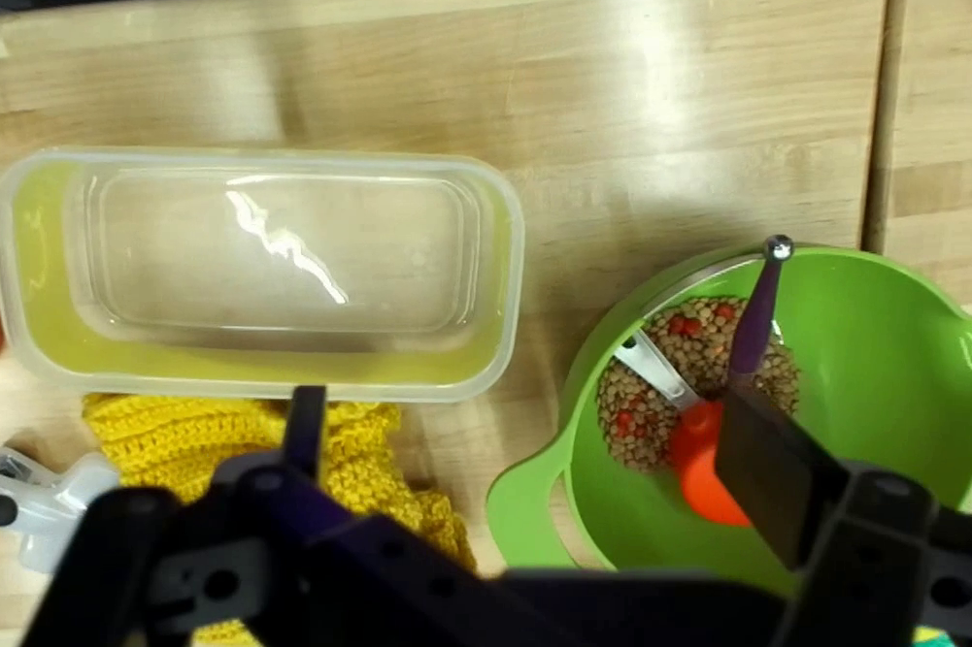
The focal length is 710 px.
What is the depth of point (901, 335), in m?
0.34
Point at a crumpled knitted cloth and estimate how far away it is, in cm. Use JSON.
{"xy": [162, 438], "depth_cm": 39.7}
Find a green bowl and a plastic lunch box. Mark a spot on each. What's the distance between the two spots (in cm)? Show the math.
Green bowl: at (871, 379), depth ≈ 37.0 cm
Plastic lunch box: at (250, 364), depth ≈ 38.1 cm
Difference in the image plane ≈ 32.5 cm
Depth difference = 38.1 - 37.0 = 1.1 cm
Straight-line distance = √(difference in the image plane² + depth difference²) = √(32.5² + 1.1²) = 32.5 cm
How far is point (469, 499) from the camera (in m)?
0.43
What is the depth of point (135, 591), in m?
0.09
